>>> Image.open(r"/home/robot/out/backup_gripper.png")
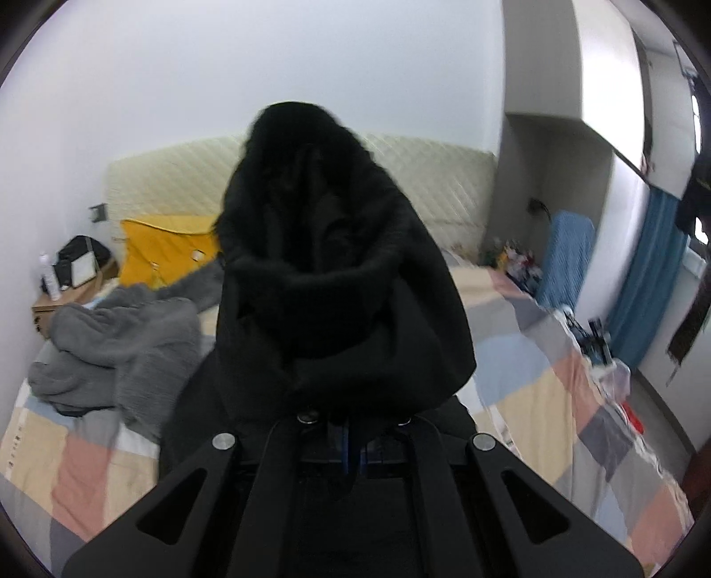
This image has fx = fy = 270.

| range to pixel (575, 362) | 541 mm |
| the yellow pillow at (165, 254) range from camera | 786 mm |
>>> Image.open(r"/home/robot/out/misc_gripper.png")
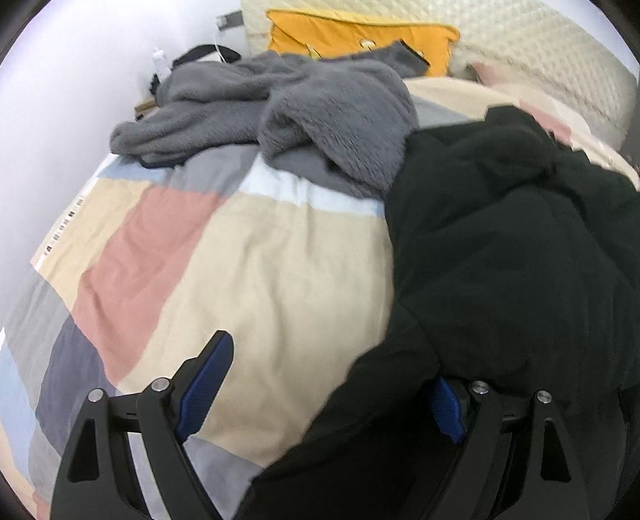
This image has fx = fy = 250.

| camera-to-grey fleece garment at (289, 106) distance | 236 mm |
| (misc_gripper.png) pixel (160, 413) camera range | 53 mm |
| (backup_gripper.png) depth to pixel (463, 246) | 1186 mm |
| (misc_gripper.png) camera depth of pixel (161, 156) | 331 mm |
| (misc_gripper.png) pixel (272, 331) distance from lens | 167 mm |
